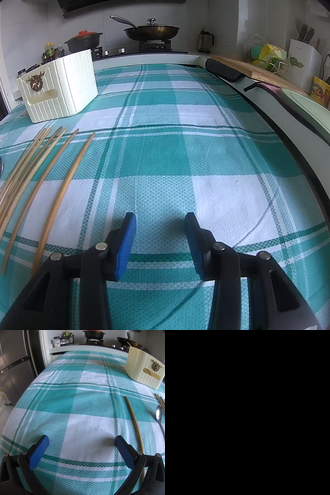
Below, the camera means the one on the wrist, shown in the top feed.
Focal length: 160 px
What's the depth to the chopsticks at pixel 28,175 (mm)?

154 millimeters

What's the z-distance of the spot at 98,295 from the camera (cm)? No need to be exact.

4 centimeters

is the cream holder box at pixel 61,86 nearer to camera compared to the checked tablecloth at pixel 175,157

no

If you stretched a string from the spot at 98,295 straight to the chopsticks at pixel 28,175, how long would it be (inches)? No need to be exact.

8 inches

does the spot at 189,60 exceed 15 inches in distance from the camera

yes

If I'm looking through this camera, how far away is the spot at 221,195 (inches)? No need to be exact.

6 inches

